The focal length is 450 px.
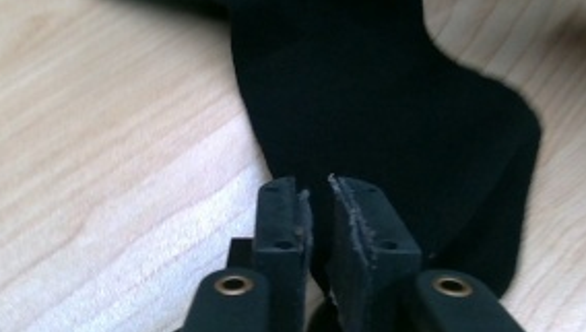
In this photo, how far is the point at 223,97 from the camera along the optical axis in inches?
6.55

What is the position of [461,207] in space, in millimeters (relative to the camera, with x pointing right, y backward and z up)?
(49, -134, -12)

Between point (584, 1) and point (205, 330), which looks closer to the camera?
point (205, 330)

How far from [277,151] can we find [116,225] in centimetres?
5.7

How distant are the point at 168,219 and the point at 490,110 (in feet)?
0.39

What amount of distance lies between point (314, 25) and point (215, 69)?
4.4 centimetres

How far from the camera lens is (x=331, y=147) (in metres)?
0.15

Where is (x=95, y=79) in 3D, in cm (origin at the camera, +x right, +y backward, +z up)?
(-7.5, -16.9, 3.3)

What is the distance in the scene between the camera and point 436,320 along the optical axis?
0.06 m

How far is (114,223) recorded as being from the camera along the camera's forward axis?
0.14 m

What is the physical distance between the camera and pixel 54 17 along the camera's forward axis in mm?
185

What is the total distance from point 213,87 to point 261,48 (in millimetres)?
25

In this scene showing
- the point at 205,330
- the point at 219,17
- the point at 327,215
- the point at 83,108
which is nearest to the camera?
the point at 205,330

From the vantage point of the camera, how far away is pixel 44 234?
0.446ft

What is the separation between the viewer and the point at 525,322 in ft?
0.42

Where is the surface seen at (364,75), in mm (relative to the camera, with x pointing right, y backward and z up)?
(26, -172, 34)

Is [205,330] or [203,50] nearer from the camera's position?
[205,330]

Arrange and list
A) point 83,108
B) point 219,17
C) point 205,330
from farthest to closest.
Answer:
point 219,17, point 83,108, point 205,330

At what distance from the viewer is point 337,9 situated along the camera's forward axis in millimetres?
189

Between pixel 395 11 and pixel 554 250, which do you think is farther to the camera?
pixel 395 11

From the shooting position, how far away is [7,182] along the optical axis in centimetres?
14.4

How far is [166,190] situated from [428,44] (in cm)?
11.8

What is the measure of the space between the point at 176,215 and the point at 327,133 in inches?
2.27
